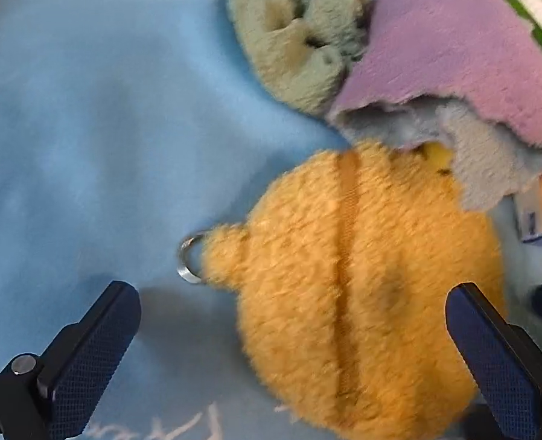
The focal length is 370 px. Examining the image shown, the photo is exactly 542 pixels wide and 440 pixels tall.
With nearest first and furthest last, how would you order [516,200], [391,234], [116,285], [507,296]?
[116,285] < [391,234] < [507,296] < [516,200]

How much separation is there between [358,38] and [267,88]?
0.052 meters

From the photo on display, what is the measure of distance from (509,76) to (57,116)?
165 millimetres

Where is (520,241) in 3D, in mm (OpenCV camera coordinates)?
(153, 18, 192)

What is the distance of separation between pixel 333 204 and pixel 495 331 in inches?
2.54

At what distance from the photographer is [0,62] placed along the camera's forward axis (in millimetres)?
113

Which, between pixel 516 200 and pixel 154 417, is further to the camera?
pixel 516 200

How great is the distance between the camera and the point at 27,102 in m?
0.115

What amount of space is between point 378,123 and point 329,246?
0.054m

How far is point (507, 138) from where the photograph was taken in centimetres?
10.3

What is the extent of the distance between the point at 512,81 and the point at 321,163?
76 mm

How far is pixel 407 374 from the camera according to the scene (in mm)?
113

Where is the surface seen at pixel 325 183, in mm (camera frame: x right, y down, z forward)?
(18, -12, 123)

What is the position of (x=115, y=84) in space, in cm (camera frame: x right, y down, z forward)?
(-6.3, -5.2, 13.1)

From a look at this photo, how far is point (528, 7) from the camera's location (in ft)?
0.681

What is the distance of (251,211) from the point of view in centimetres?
13.8

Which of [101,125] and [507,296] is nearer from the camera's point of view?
[101,125]

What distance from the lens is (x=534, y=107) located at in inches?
3.93

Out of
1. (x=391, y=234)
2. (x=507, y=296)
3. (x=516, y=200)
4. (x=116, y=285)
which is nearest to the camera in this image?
(x=116, y=285)

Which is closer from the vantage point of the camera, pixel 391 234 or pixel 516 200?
pixel 391 234

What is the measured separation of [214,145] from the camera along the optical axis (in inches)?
5.51

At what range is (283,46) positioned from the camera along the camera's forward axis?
0.437 ft

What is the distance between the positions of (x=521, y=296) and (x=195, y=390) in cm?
18.3
